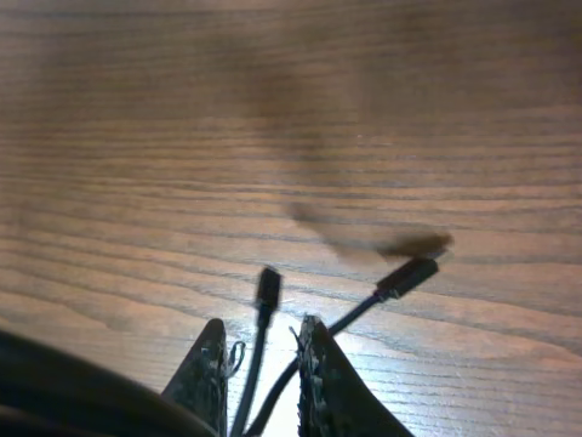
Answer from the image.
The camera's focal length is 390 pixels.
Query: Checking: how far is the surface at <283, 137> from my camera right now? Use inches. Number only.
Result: 8.7
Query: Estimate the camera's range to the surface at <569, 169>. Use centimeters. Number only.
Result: 19.9
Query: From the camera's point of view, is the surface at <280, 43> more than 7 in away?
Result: Yes.
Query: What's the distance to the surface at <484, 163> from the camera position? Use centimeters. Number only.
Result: 20.5
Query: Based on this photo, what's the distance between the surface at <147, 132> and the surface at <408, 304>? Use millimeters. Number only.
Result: 180
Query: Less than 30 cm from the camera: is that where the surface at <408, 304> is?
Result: Yes.
